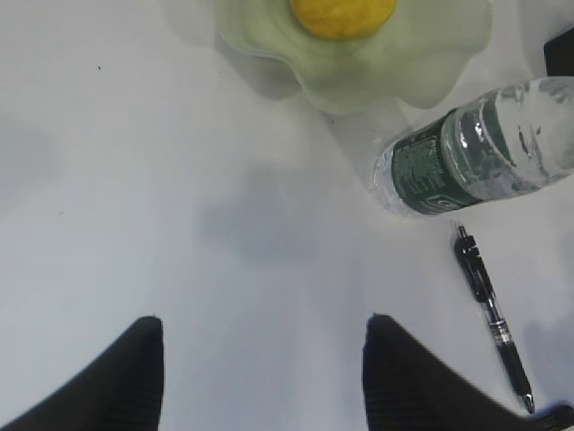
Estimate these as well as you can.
What left/right and up/down correction puts the bottle @ (504, 146) dead ahead of the jaws, in cm?

Right by 12.5 cm, up by 1.8 cm

How far forward must the end effector still travel before its fingertips come level with the bottle @ (504, 146), in cm?

15.1 cm

Should the TCP slide left or right to align with the pen @ (467, 251)?

Right

